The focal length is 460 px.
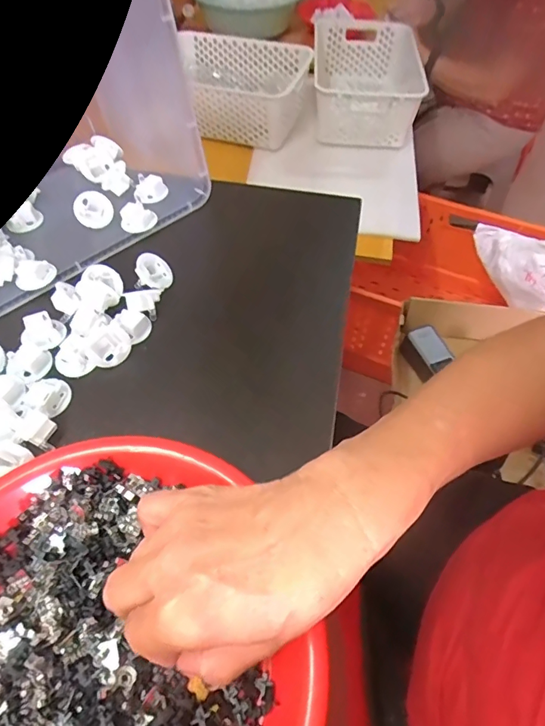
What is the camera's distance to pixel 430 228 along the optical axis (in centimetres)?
125.6

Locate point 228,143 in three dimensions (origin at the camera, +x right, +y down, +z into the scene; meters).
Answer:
(-0.089, -0.442, 0.925)

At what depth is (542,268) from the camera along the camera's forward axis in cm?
84.0

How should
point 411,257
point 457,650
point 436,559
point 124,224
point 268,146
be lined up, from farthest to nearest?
point 411,257 → point 268,146 → point 436,559 → point 124,224 → point 457,650

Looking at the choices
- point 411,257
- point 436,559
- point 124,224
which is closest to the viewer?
point 124,224

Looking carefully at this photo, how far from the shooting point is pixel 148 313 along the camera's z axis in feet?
1.230

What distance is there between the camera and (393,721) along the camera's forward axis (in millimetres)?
439

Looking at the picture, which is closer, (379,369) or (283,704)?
(283,704)

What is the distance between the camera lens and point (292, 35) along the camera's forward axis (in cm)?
121.3

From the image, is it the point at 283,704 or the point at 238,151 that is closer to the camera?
the point at 283,704

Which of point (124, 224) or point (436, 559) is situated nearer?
point (124, 224)

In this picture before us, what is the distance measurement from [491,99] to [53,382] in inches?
55.85

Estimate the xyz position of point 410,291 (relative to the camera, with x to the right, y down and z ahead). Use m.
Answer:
(0.428, -0.221, 1.427)

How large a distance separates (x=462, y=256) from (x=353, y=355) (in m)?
0.451

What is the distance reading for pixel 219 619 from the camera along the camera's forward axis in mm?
186

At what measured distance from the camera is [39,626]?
24.9 centimetres

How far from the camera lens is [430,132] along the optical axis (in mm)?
1297

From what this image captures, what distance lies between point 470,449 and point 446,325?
655mm

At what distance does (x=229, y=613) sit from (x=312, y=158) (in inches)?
34.92

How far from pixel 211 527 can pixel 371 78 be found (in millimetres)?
1147

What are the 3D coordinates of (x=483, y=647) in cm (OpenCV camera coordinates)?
(13.1, 17.7, 28.6)

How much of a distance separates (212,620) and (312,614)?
1.68 inches

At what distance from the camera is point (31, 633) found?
0.809ft
